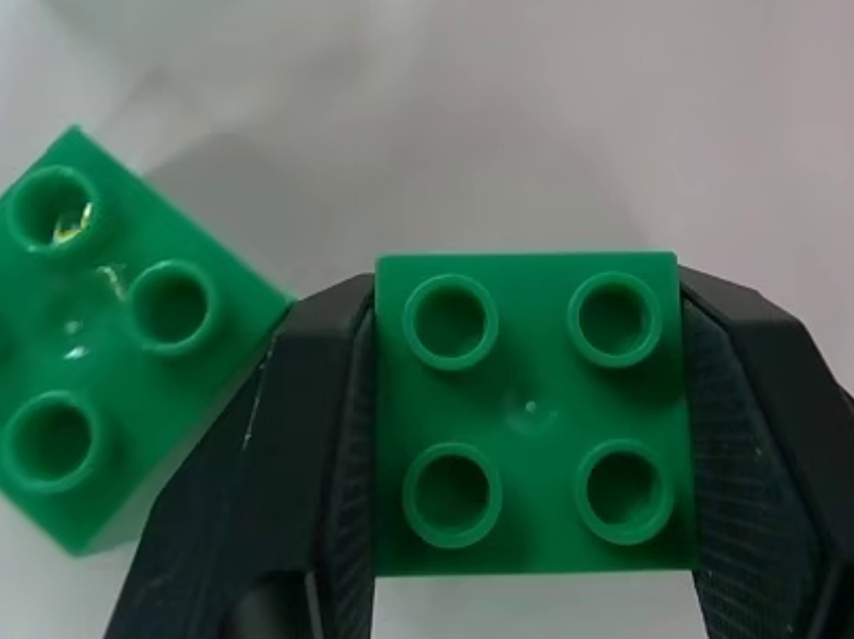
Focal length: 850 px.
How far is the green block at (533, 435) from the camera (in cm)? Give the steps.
Actual span ≈ 3.1 cm
Edge pixels: (531, 255), (536, 575)
Apparent span = √((536 - 531)² + (575 - 255)²) = 320 px
Distance from the camera = focal length × actual span / apparent span = 850 × 3.1 / 320 = 8.2 cm
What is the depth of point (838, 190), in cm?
11.5
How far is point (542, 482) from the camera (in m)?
0.08
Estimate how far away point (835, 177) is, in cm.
11.5
